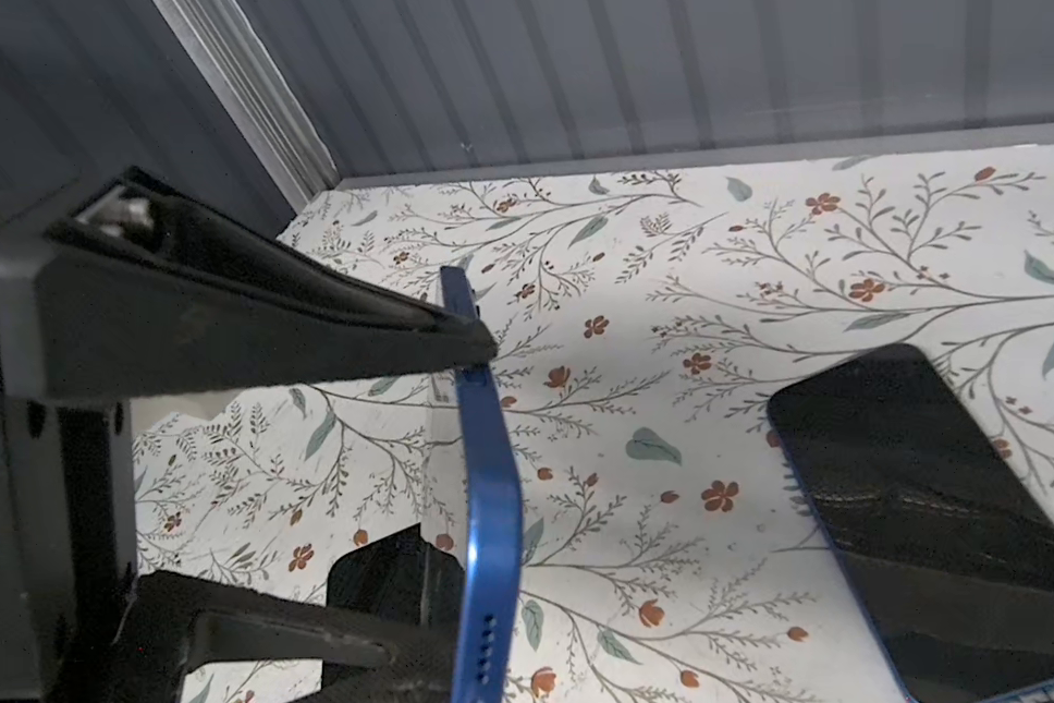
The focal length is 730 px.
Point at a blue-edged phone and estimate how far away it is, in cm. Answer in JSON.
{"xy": [993, 619], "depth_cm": 25.2}
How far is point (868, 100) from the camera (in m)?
0.455
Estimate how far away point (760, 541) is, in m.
0.313
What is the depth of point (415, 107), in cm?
65.8
